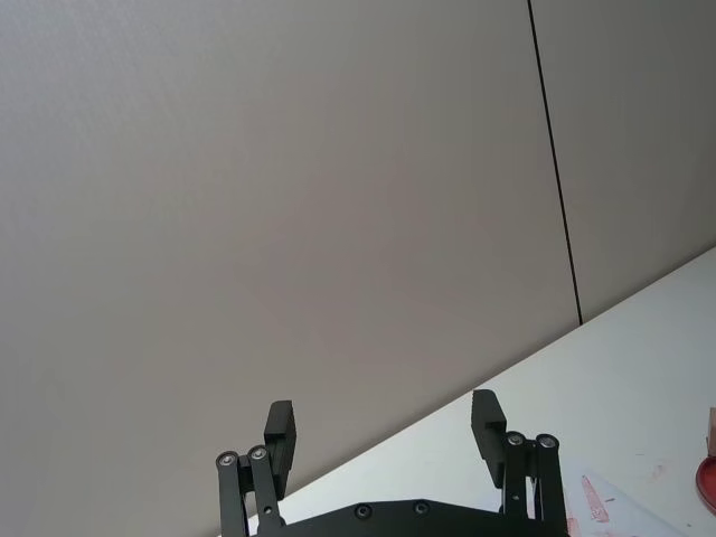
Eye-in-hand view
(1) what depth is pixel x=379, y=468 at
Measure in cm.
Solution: Depth: 37.2 cm.
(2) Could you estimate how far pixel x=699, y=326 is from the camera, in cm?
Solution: Approximately 42.6 cm.
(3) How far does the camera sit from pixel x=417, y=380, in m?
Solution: Somewhere near 0.481 m.
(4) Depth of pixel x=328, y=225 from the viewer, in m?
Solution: That's 0.407 m.
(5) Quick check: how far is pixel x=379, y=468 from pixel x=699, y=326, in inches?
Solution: Best guess: 13.4 in.
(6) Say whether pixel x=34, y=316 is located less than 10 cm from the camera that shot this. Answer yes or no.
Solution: no
